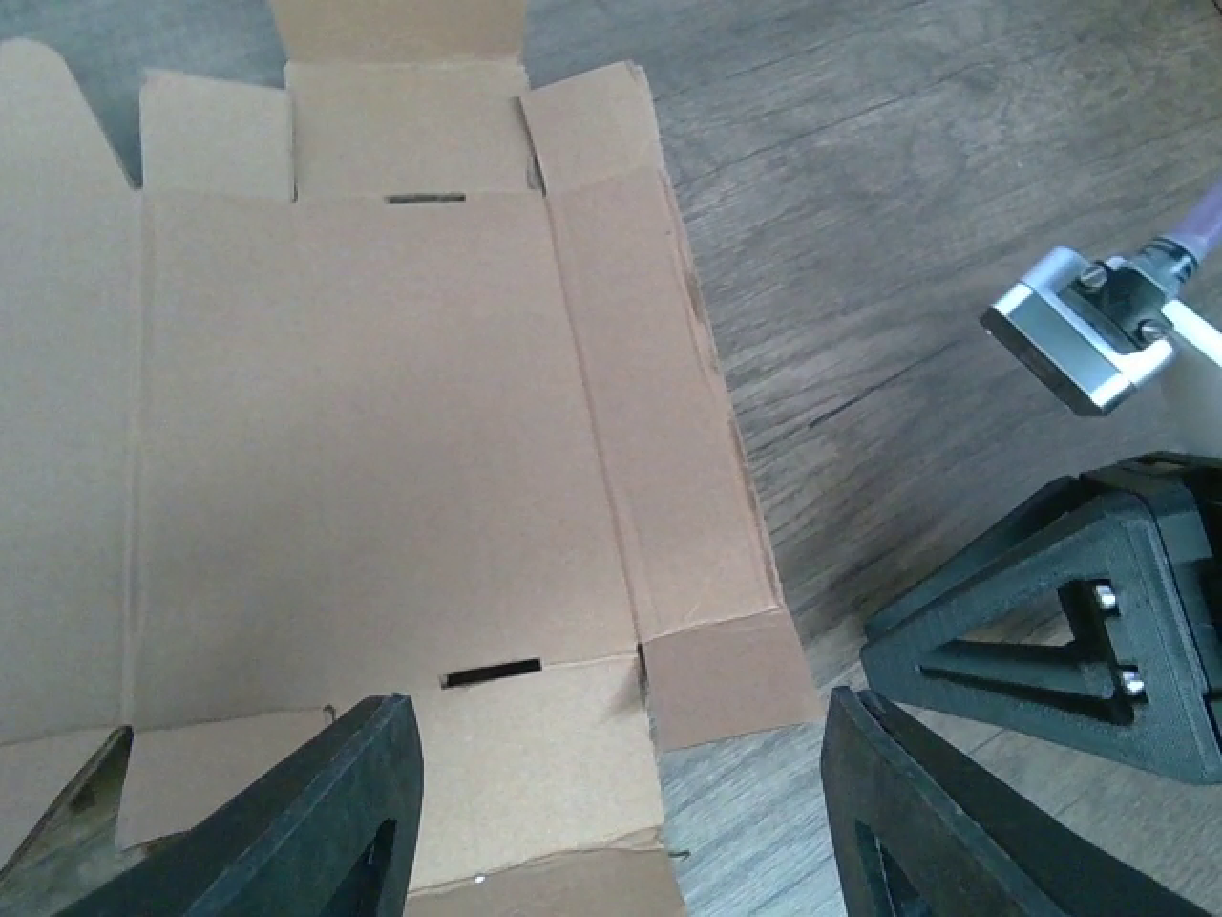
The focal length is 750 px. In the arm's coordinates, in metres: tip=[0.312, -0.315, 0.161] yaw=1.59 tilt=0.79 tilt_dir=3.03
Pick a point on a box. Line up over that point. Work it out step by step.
Box: pixel (367, 419)
Spot straight below the gripper: (565, 735)
Error right in the picture ≈ -0.065 m
Error up in the picture ≈ 0.095 m
Picture right, in the arm's axes = (cos(yaw), sin(yaw)) = (cos(1.59), sin(1.59)) = (-0.019, 1.000)
Picture up, in the arm's axes = (-sin(yaw), cos(yaw)) = (-1.000, -0.019)
Move = error right × picture right + error up × picture up = -0.065 × (-0.019, 1.000) + 0.095 × (-1.000, -0.019) = (-0.094, -0.067) m
Target = tip + move = (0.312, -0.315) + (-0.094, -0.067) = (0.218, -0.382) m
Length of the move = √((-0.094)² + (-0.067)²) = 0.115 m
Already lined up (within 0.02 m)? 0.115 ≥ 0.02, so no
